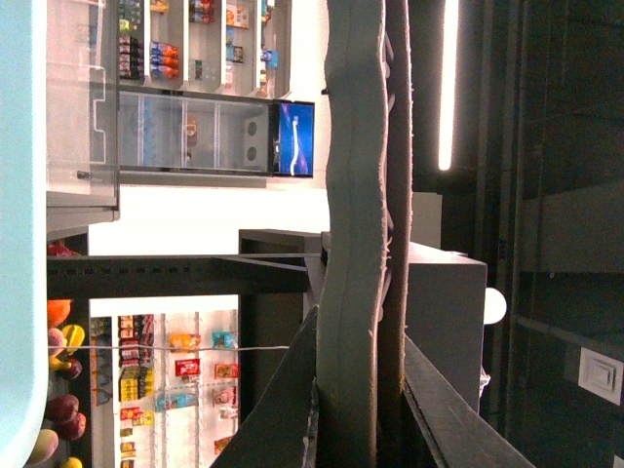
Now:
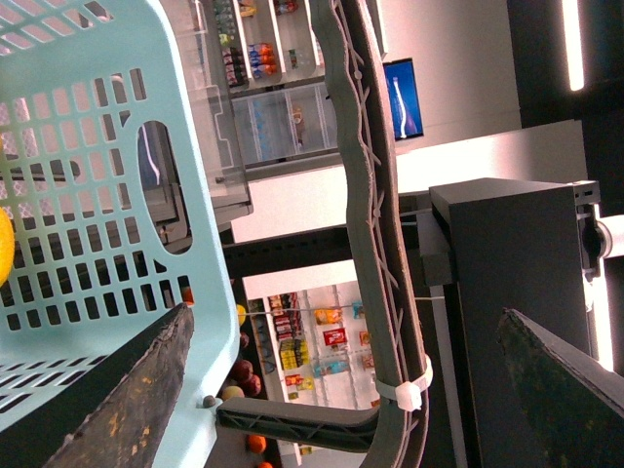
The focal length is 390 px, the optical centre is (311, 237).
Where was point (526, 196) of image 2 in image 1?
[444, 269]
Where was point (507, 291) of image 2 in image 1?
hidden
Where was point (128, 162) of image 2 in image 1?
out of view
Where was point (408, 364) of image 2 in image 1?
moved
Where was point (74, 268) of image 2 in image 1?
out of view
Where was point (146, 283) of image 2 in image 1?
out of view
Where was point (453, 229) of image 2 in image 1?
hidden
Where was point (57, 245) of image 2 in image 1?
out of view
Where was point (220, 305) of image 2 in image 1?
[24, 366]
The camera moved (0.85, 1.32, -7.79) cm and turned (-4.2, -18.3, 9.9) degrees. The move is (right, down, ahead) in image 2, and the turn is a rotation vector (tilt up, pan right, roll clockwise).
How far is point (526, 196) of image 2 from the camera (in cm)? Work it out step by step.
In image 1: (444, 269)
Lens distortion: small
Without the rotation = (444, 269) rotated by (4.2, 18.3, -9.9) degrees = (607, 204)
Disparity in x = 607 - 526 = 81 px
Pixels from centre = 607 - 311 = 296 px
Depth = (focal length · move right - pixels from centre · move ahead) / disparity = (390 · 0.85 - 296 · (-7.79)) / 81 = (331.5 - (-2305.84)) / 81 = 2637.34 / 81 = 32.6 cm
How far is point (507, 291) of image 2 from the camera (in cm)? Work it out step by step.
In image 1: hidden, so can't triangulate
Depth ≈ 34.5 cm
